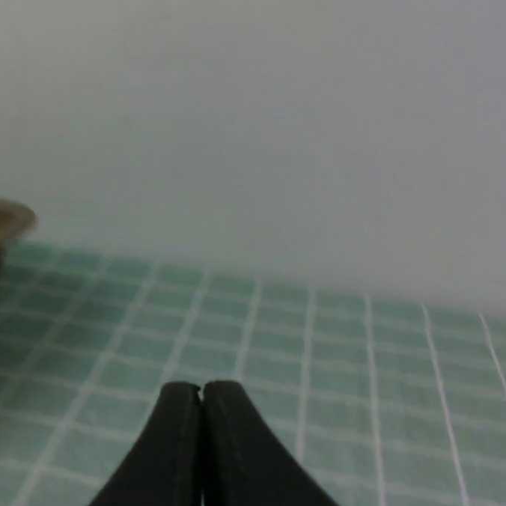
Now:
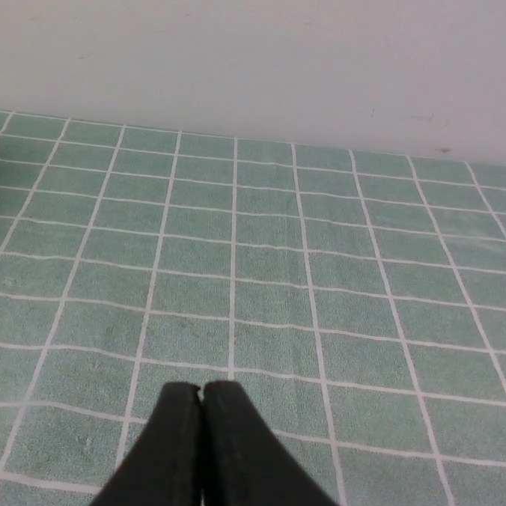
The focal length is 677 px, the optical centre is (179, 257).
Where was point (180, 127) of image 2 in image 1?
[261, 275]
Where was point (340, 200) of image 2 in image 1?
[411, 355]
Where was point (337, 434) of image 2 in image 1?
out of view
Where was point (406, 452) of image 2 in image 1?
out of view
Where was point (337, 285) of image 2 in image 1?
[405, 444]
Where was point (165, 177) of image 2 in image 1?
[242, 324]
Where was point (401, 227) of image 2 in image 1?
[472, 387]
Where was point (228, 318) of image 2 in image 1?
hidden
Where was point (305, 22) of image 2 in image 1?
[378, 187]
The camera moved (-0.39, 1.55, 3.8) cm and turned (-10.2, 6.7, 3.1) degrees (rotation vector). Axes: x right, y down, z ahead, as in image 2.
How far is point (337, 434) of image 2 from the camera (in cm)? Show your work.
In image 1: out of view, so can't triangulate
Estimated depth ≈ 32.5 cm
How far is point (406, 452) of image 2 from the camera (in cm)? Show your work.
In image 1: out of view, so can't triangulate
Estimated depth ≈ 31.9 cm
